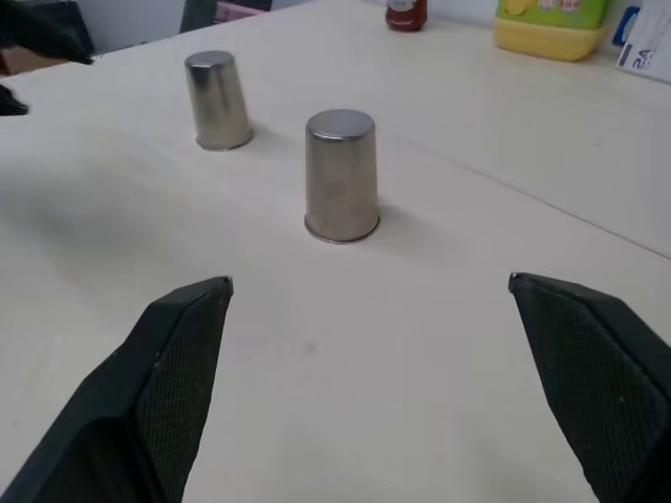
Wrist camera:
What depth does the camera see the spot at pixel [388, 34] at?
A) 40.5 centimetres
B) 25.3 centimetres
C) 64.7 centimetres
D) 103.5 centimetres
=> C
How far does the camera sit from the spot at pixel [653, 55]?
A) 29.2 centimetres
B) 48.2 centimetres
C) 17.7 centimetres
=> B
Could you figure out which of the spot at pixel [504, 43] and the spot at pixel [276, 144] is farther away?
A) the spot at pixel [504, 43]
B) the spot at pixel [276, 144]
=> A
